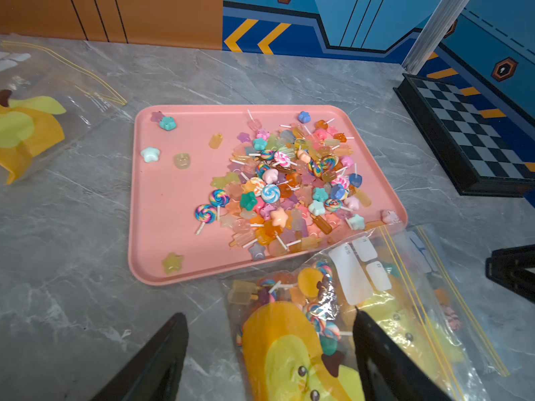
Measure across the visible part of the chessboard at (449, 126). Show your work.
Physical size: about 32.9 cm
Edge pixels: (405, 74), (507, 196)
Apparent size = sqrt((507 - 405)^2 + (196 - 74)^2) = 159 px
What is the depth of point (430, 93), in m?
0.529
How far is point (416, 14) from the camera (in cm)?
60.7
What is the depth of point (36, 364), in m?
0.190
